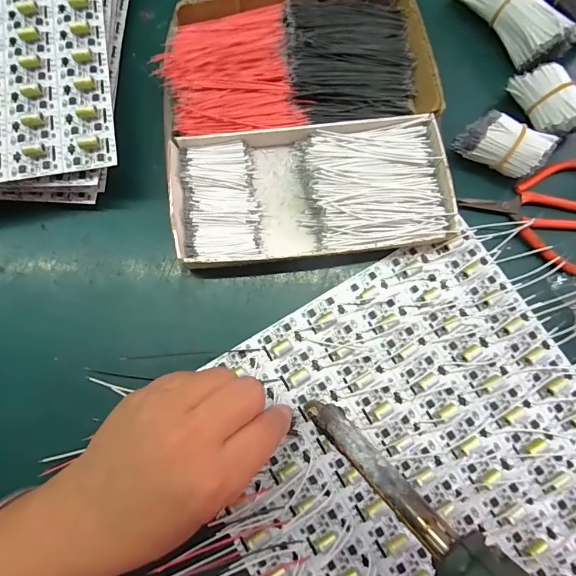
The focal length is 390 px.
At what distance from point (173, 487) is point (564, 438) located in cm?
24.1

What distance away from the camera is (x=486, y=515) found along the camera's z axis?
0.24 m

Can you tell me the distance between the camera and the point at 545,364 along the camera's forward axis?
0.26 meters

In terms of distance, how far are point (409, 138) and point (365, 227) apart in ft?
0.25

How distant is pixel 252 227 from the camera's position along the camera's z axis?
10.47 inches

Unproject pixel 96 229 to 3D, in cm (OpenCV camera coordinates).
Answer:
(-13.9, -4.3, 27.6)

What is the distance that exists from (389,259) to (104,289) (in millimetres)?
200

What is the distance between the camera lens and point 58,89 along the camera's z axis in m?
0.25

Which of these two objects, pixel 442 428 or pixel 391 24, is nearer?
pixel 442 428

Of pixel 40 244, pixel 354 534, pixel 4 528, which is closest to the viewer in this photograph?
pixel 4 528

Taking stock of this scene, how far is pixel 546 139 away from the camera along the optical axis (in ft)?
0.86

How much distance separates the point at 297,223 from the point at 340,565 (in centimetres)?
21.8

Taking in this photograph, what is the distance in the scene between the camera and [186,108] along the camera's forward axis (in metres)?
0.27

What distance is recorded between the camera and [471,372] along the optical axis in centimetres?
26.1

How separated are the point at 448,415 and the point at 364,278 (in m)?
0.10

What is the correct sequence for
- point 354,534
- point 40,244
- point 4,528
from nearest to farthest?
point 4,528 < point 354,534 < point 40,244

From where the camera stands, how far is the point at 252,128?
27.5 cm

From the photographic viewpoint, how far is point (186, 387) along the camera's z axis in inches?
7.89

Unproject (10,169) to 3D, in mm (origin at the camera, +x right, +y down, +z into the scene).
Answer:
(-179, -77, 242)

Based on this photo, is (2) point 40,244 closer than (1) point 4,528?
No

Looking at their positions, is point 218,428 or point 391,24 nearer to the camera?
point 218,428

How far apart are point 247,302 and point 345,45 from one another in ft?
0.66

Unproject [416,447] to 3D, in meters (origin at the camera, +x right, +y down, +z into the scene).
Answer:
(0.082, 0.101, 0.251)
